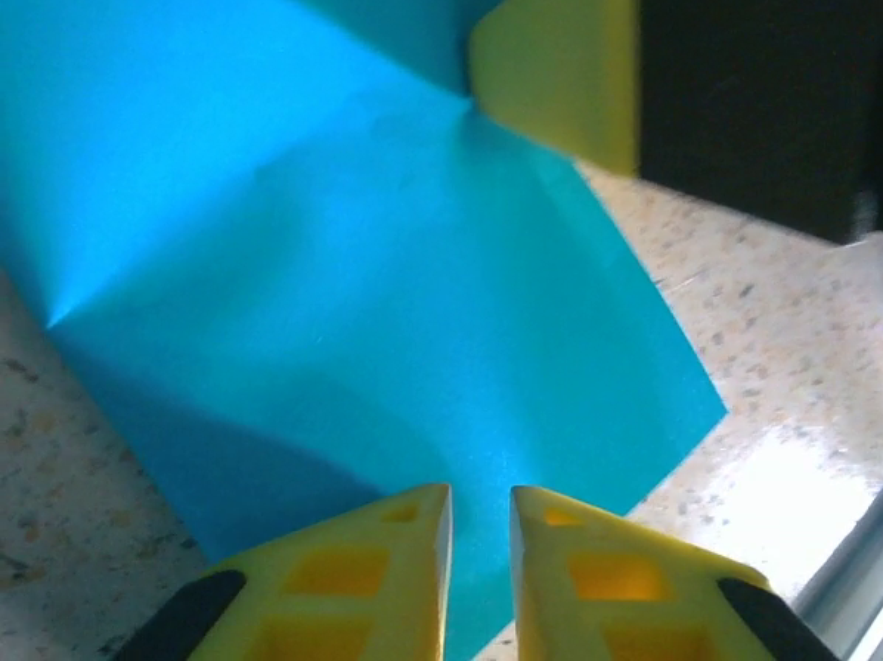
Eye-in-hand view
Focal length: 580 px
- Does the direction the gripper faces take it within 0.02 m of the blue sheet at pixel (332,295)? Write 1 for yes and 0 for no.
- 0
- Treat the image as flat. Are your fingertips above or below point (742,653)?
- Above
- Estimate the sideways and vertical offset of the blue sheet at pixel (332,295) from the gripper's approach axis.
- 0.025 m left, 0.031 m up
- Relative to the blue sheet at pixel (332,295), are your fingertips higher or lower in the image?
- Lower
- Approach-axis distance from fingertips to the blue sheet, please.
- Roughly 0.019 m
